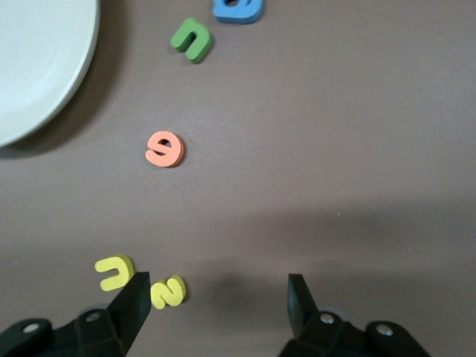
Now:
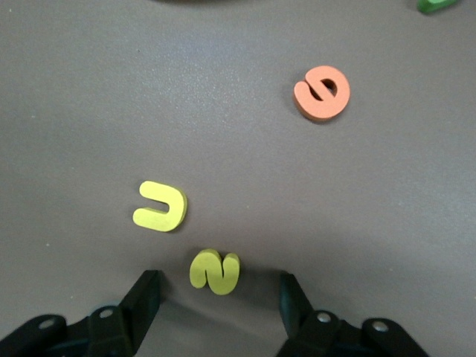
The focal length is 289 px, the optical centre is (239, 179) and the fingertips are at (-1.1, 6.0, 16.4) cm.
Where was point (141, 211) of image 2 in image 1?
[104, 281]
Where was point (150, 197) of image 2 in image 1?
[104, 270]
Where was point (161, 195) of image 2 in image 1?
[110, 265]
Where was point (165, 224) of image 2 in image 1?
[121, 281]
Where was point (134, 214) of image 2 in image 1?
[100, 285]
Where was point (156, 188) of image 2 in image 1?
[105, 262]
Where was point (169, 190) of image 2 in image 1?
[113, 259]
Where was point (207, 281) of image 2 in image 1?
[165, 301]
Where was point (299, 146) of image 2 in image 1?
[179, 184]
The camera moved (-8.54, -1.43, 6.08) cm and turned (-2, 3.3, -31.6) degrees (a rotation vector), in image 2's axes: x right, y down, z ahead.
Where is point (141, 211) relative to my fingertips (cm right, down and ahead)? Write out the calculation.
In image 1: (104, 281)
Lens distortion: small
Without the rotation = (104, 281) rotated by (2, -3.3, 31.6) degrees = (53, 181)
Disparity in x = 53 − 141 = -88 px
Pixels from centre = 53 − 239 = -186 px
Depth = (focal length × move right − pixels from centre × move ahead) ÷ disparity = (289 × (-8.54) − (-186) × 6.08) ÷ (-88) = (-2468.06 − (-1130.88)) ÷ (-88) = -1337.18 ÷ (-88) = 15.2 cm
Right of the camera = (x − centre x) × depth ÷ focal length = (141 − 239) × 15.2 ÷ 289 = -5.2 cm
Down from the camera = (y − centre y) × depth ÷ focal length = (211 − 179) × 15.2 ÷ 289 = 1.7 cm
Offset = (right, down, depth) − fingertips = (-5.2, 1.7, 15.2) − (-1.1, 6.0, 16.4) = (-4.1, -4.3, -1.2) cm
Is that point where the fingertips would close? no
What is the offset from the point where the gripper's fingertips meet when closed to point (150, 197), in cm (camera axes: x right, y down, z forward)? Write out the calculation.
In image 1: (104, 270)
Lens distortion: small
Without the rotation = (104, 270) rotated by (2, -3.3, 31.6) degrees = (59, 172)
Disparity in x = 59 − 150 = -91 px
Pixels from centre = 59 − 239 = -180 px
Depth = (focal length × move right − pixels from centre × move ahead) ÷ disparity = (289 × (-8.54) − (-180) × 6.08) ÷ (-91) = (-2468.06 − (-1094.4)) ÷ (-91) = -1373.66 ÷ (-91) = 15.1 cm
Right of the camera = (x − centre x) × depth ÷ focal length = (150 − 239) × 15.1 ÷ 289 = -4.7 cm
Down from the camera = (y − centre y) × depth ÷ focal length = (197 − 179) × 15.1 ÷ 289 = 0.9 cm
Offset = (right, down, depth) − fingertips = (-4.7, 0.9, 15.1) − (-1.1, 6.0, 16.4) = (-3.6, -5.1, -1.3) cm
Is that point where the fingertips would close? no
